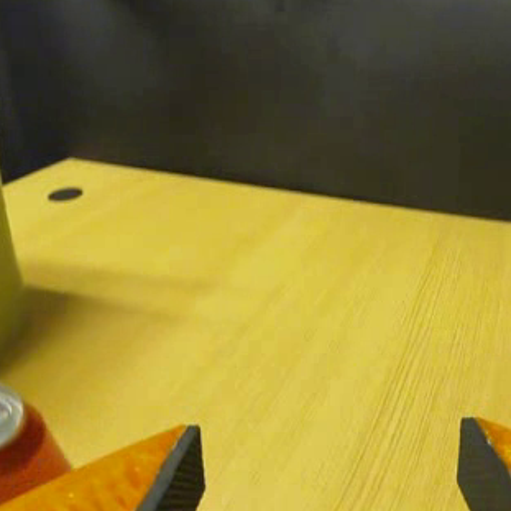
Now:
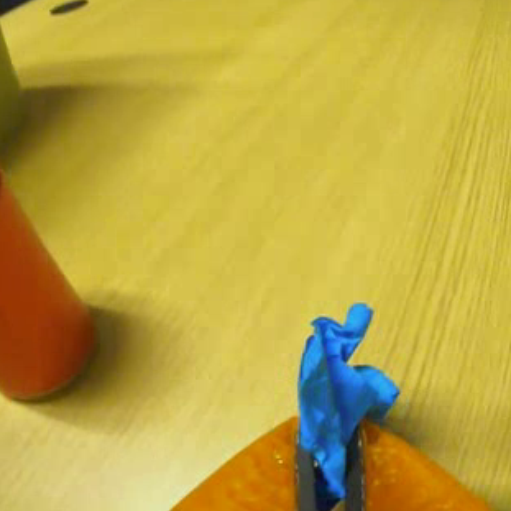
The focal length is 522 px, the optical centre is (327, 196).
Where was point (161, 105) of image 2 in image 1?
[148, 332]
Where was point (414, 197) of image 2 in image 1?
[347, 439]
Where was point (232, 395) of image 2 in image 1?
out of view
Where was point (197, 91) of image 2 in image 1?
[178, 319]
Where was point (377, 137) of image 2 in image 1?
[323, 381]
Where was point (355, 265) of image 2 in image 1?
[295, 492]
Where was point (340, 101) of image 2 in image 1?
[297, 343]
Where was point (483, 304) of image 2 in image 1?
out of view
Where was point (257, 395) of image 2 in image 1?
out of view
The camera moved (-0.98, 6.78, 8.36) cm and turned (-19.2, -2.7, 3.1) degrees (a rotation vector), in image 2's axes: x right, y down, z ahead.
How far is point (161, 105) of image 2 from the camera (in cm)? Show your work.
In image 1: (148, 332)
Lens distortion: too large to triangulate
Estimated depth ≈ 36.5 cm
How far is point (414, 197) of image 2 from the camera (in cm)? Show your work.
In image 1: (347, 439)
Lens distortion: too large to triangulate
Estimated depth ≈ 27.2 cm
